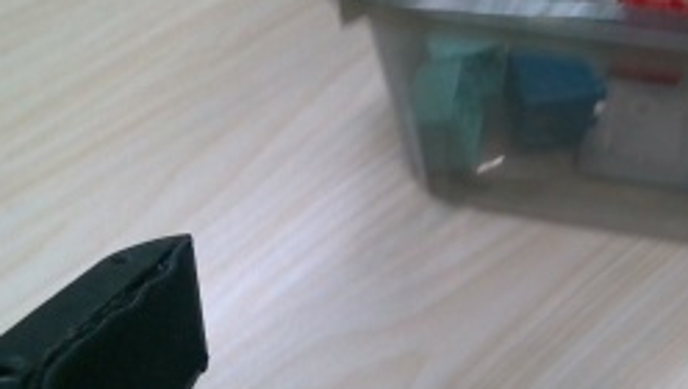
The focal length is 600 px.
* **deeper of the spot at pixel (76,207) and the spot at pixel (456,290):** the spot at pixel (76,207)
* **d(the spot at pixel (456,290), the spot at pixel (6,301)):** 7.1 in
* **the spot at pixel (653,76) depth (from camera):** 5.6 in
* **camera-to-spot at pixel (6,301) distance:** 10.2 in
